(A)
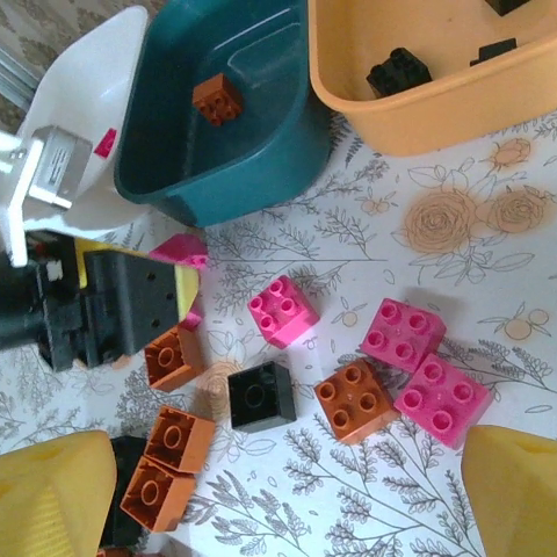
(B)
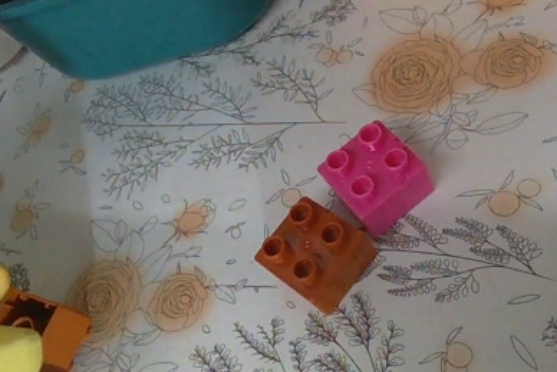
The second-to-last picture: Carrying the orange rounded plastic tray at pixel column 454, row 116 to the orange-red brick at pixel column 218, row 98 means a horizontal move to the left in the frame.
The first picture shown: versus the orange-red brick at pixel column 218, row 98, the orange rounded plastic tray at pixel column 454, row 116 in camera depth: closer
